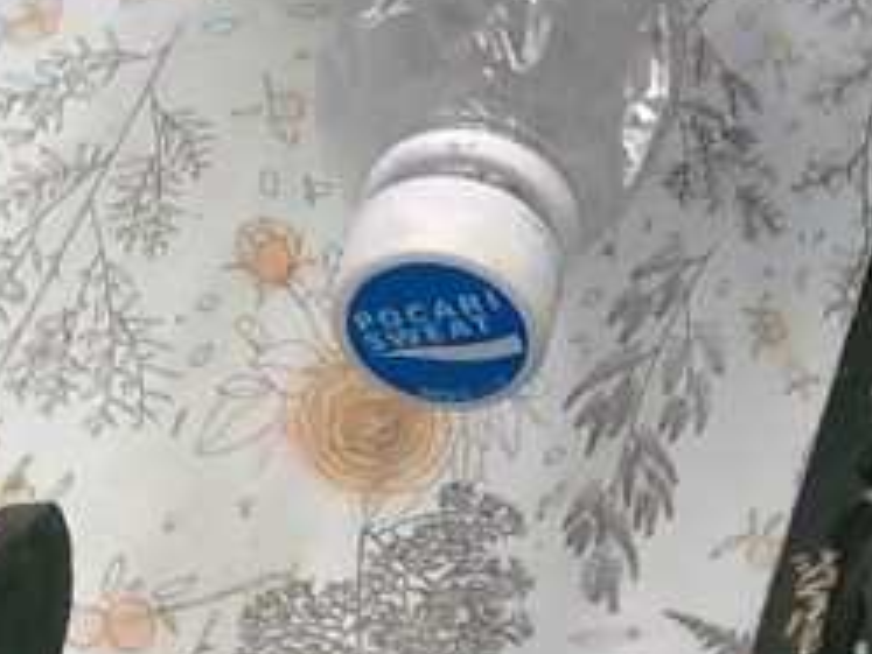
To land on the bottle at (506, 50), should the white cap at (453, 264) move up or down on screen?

up

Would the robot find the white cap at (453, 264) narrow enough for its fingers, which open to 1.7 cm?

no

